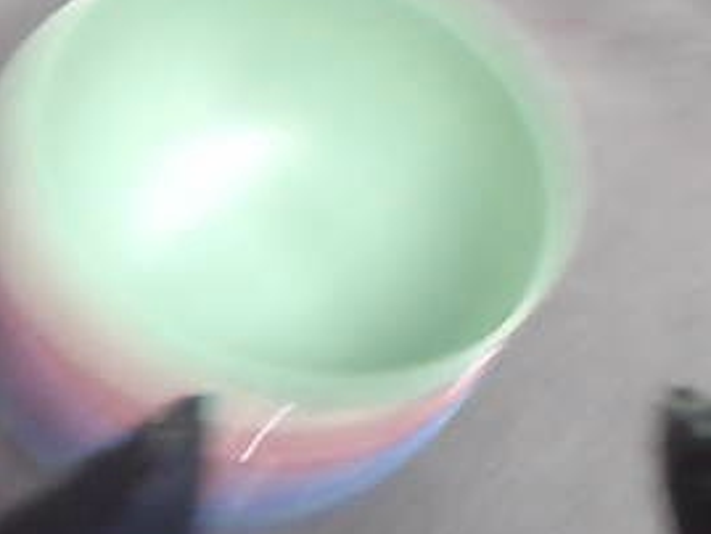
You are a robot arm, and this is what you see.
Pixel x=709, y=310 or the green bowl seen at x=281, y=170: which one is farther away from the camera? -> Pixel x=709, y=310
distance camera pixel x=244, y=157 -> About 330 mm
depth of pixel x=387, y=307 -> About 321 mm
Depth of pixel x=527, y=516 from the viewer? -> About 333 mm
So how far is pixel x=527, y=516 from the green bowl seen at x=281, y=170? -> About 117 mm
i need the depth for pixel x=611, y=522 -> About 338 mm
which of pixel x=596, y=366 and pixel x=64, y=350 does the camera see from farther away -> Pixel x=596, y=366
